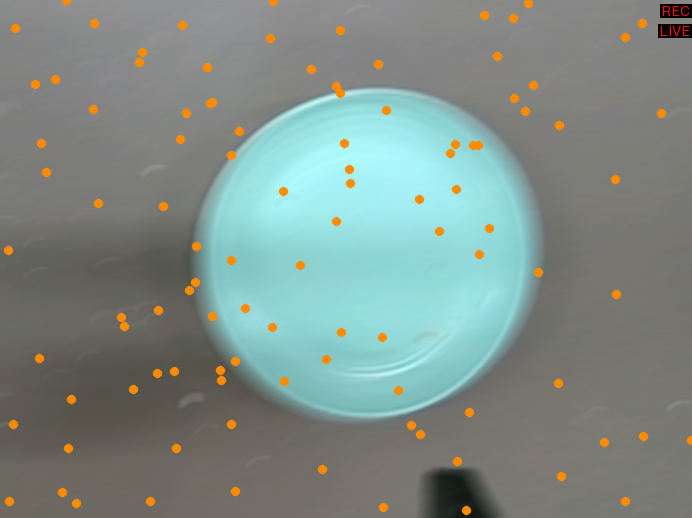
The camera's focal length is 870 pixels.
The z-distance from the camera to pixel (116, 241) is 52 centimeters.
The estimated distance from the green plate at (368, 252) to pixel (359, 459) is 14 centimeters.
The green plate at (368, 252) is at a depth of 54 centimeters.
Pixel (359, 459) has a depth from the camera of 57 centimeters.
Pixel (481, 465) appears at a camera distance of 58 centimeters.
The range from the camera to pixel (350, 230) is 53 centimeters.
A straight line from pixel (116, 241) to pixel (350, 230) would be 14 centimeters long.
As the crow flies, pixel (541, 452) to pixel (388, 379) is 12 centimeters.
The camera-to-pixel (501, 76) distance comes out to 53 centimeters.
